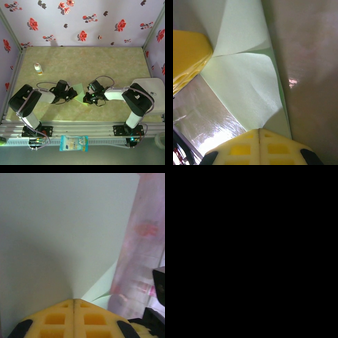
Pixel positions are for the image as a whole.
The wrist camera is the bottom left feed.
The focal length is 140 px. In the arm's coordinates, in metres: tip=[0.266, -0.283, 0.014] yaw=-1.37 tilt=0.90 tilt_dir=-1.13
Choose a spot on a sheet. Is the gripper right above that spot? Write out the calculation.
Sheet: pixel (59, 234)
Spot straight below the gripper: (73, 297)
Offset right in the image ≈ -0.015 m
Offset up in the image ≈ 0.046 m
Image right, in the arm's axes = (cos(yaw), sin(yaw)) = (cos(-1.37), sin(-1.37)) = (0.199, -0.980)
Image up, in the arm's axes = (-sin(yaw), cos(yaw)) = (0.980, 0.199)
Move = offset right × image right + offset up × image up = -0.015 × (0.199, -0.980) + 0.046 × (0.980, 0.199) = (0.042, 0.024) m
Target = tip + move = (0.266, -0.283) + (0.042, 0.024) = (0.308, -0.259) m
Length of the move = √(0.042² + 0.024²) = 0.048 m
Lined up (within 0.02 m)? 0.048 ≥ 0.02, so no
